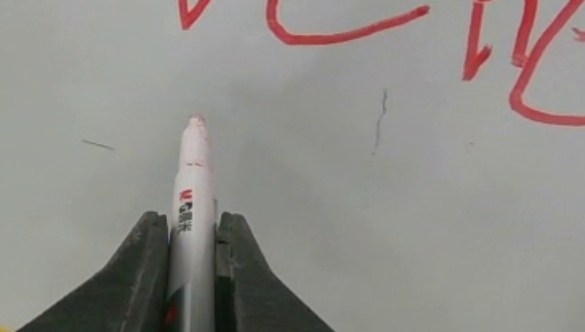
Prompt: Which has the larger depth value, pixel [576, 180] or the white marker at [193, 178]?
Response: Pixel [576, 180]

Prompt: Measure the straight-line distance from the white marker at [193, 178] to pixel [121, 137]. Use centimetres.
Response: ~7.3 centimetres

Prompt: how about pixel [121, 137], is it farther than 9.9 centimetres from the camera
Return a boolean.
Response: True

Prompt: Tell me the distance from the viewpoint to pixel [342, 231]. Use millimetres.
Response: ~226 millimetres

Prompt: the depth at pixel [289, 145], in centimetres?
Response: ~21.2 centimetres

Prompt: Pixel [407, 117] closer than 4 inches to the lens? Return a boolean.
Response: False

